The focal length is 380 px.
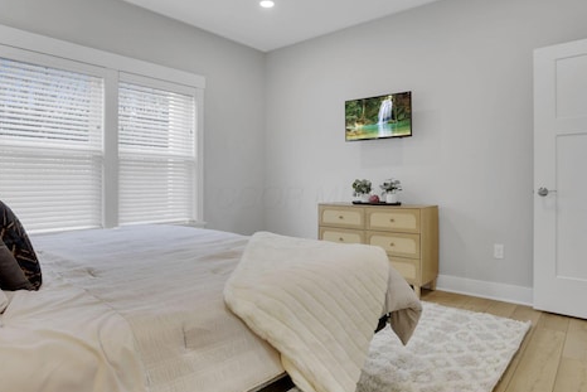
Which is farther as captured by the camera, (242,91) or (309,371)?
(242,91)

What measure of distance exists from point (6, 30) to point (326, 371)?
3.31 metres

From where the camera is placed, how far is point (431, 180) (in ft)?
11.9

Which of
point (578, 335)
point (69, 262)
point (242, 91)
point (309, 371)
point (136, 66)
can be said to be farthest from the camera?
point (242, 91)

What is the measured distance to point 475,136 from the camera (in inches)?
133

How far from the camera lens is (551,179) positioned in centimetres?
291

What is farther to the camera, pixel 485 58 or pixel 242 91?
pixel 242 91

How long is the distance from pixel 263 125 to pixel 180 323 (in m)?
4.13

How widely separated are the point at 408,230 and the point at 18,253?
2.80 m

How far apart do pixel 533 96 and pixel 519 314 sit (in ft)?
5.65

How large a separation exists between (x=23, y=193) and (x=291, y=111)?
115 inches

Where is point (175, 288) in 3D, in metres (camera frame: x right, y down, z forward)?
(-0.41, 0.32, 1.32)

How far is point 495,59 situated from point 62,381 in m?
3.70

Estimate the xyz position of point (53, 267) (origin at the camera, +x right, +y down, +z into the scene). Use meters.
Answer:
(-1.04, 0.31, 1.64)

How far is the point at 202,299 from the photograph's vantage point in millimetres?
1212

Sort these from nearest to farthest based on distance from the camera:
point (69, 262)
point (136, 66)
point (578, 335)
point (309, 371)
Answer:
point (309, 371) → point (69, 262) → point (578, 335) → point (136, 66)

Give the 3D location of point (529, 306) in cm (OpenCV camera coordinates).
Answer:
(191, 90, 307)

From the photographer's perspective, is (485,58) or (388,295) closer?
(388,295)

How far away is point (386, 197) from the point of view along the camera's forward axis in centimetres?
373

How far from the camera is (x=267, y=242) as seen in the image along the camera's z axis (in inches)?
80.4

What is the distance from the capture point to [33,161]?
303 centimetres

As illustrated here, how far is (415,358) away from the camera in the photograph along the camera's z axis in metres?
2.12

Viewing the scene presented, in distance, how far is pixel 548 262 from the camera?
291 cm
